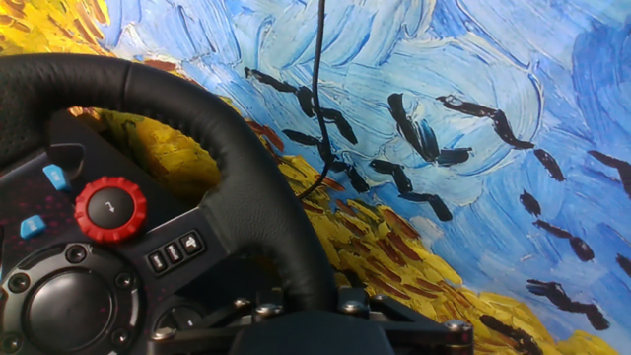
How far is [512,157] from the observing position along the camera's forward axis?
31.3 cm

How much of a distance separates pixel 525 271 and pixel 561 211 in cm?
5.3

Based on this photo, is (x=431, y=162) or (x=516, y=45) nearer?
(x=516, y=45)

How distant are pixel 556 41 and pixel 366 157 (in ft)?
0.474

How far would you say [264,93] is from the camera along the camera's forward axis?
33.5 centimetres

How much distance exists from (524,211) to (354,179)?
0.407 feet

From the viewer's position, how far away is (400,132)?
323 millimetres

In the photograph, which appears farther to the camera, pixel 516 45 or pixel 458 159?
pixel 458 159

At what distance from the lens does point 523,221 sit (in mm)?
325

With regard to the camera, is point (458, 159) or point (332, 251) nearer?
point (458, 159)

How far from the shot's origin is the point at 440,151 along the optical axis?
0.321 metres

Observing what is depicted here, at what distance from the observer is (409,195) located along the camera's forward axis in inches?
13.27

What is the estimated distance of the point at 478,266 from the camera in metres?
0.344

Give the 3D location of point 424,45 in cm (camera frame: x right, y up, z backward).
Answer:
(7.1, 8.6, -30.1)

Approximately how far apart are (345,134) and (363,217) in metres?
0.068

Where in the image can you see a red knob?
(111, 209)

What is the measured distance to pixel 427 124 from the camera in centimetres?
31.7

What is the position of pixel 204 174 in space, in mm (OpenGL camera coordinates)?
(-95, -1, -372)
